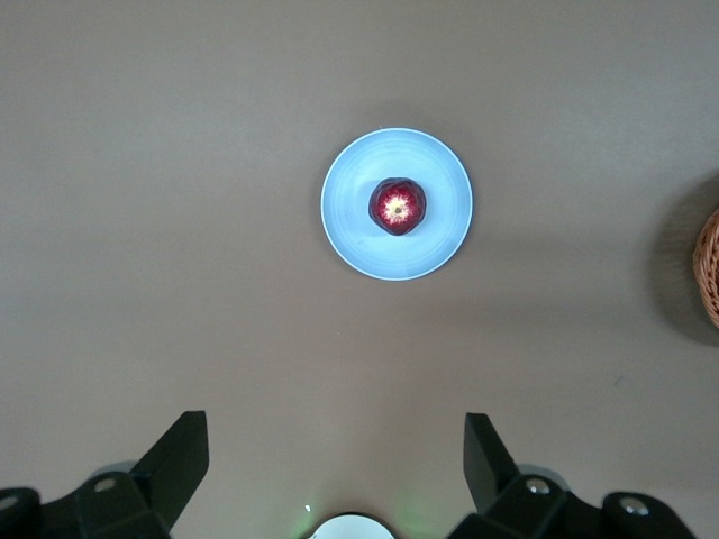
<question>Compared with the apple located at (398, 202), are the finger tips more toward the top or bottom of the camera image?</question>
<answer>bottom</answer>
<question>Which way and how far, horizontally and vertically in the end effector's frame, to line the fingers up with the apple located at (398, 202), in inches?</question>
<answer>right 2.0, up 4.6</answer>
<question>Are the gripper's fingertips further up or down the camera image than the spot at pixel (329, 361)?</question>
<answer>down</answer>
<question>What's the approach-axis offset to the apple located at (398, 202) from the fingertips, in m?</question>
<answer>0.363</answer>
